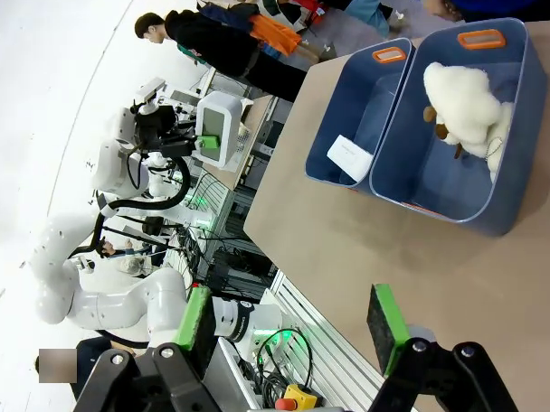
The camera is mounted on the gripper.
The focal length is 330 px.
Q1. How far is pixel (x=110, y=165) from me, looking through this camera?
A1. 60.5 centimeters

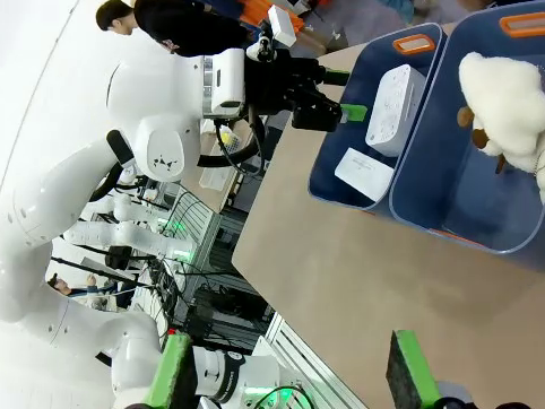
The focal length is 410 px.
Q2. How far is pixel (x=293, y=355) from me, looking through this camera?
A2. 94.1 centimeters

